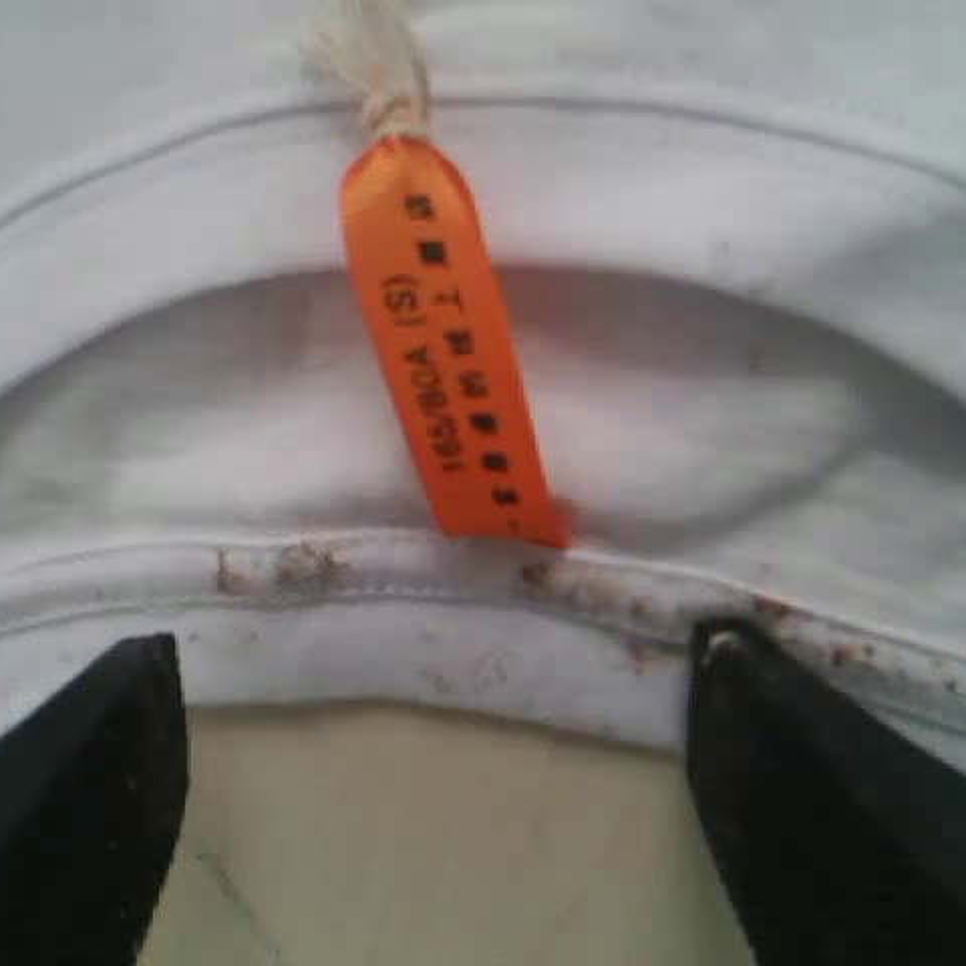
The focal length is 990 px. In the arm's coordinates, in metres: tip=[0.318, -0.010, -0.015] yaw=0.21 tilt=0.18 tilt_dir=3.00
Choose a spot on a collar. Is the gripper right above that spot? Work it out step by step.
Collar: at (385, 606)
Where the gripper would land: (445, 672)
Error right in the picture ≈ -0.008 m
Error up in the picture ≈ 0.009 m
Picture right, in the arm's axes = (cos(yaw), sin(yaw)) = (cos(0.21), sin(0.21)) = (0.978, 0.208)
Picture up, in the arm's axes = (-sin(yaw), cos(yaw)) = (-0.208, 0.978)
Move = error right · picture right + error up · picture up = -0.008 · (0.978, 0.208) + 0.009 · (-0.208, 0.978) = (-0.010, 0.007) m
Target = tip + move = (0.318, -0.010) + (-0.010, 0.007) = (0.308, -0.003) m
Length of the move = √((-0.010)² + 0.007²) = 0.012 m
Lined up (within 0.02 m)? 0.012 < 0.02, so yes
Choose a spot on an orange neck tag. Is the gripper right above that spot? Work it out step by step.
Orange neck tag: at (447, 343)
Where the gripper would land: (445, 672)
Error right in the picture ≈ 0.001 m
Error up in the picture ≈ 0.045 m
Picture right, in the arm's axes = (cos(yaw), sin(yaw)) = (cos(0.21), sin(0.21)) = (0.978, 0.208)
Picture up, in the arm's axes = (-sin(yaw), cos(yaw)) = (-0.208, 0.978)
Move = error right · picture right + error up · picture up = 0.001 · (0.978, 0.208) + 0.045 · (-0.208, 0.978) = (-0.008, 0.044) m
Target = tip + move = (0.318, -0.010) + (-0.008, 0.044) = (0.310, 0.034) m
Length of the move = √((-0.008)² + 0.044²) = 0.045 m
Lined up (within 0.02 m)? 0.045 ≥ 0.02, so no
